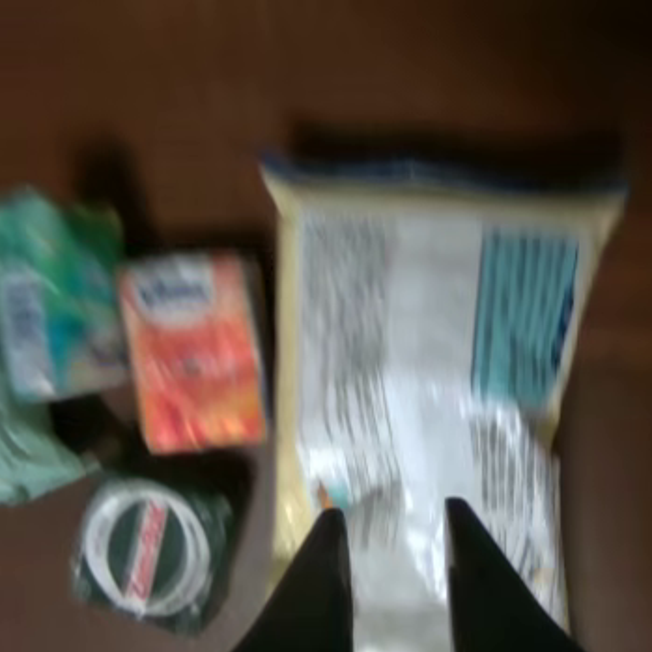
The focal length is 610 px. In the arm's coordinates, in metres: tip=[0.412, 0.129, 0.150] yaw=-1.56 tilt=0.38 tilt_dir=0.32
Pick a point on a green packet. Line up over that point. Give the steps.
Green packet: at (55, 243)
Spot straight below the gripper: (419, 418)
Error right in the image ≈ -0.134 m
Error up in the image ≈ 0.059 m
Image right, in the arm's axes = (cos(yaw), sin(yaw)) = (cos(-1.56), sin(-1.56)) = (0.011, -1.000)
Image up, in the arm's axes = (-sin(yaw), cos(yaw)) = (1.000, 0.011)
Move = error right × image right + error up × image up = -0.134 × (0.011, -1.000) + 0.059 × (1.000, 0.011) = (0.058, 0.135) m
New position = tip + move = (0.412, 0.129) + (0.058, 0.135) = (0.470, 0.264) m
Length of the move = √(0.058² + 0.135²) = 0.147 m
Already lined up (within 0.02 m)? 0.147 ≥ 0.02, so no
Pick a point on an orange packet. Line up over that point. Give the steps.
Orange packet: at (187, 297)
Spot straight below the gripper: (419, 418)
Error right in the image ≈ -0.093 m
Error up in the image ≈ 0.039 m
Image right, in the arm's axes = (cos(yaw), sin(yaw)) = (cos(-1.56), sin(-1.56)) = (0.011, -1.000)
Image up, in the arm's axes = (-sin(yaw), cos(yaw)) = (1.000, 0.011)
Move = error right × image right + error up × image up = -0.093 × (0.011, -1.000) + 0.039 × (1.000, 0.011) = (0.038, 0.093) m
New position = tip + move = (0.412, 0.129) + (0.038, 0.093) = (0.450, 0.222) m
Length of the move = √(0.038² + 0.093²) = 0.100 m
Already lined up (within 0.02 m)? 0.100 ≥ 0.02, so no
